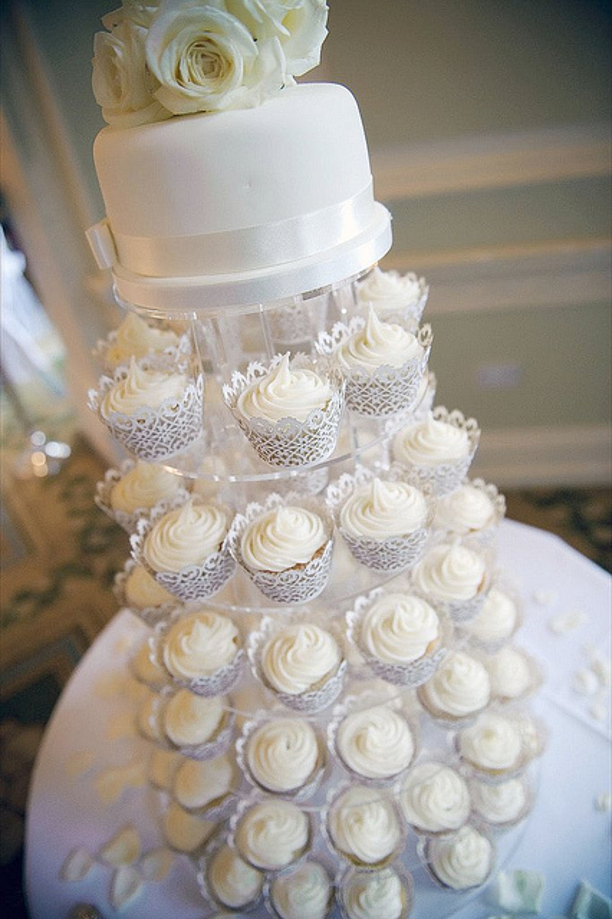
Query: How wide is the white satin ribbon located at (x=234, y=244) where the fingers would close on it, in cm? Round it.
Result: 3cm.
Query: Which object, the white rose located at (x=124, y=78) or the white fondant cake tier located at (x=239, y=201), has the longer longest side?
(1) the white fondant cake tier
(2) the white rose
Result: 1
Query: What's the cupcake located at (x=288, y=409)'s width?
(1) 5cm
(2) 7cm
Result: 2
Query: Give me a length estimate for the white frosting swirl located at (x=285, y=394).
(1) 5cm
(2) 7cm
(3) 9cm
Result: 2
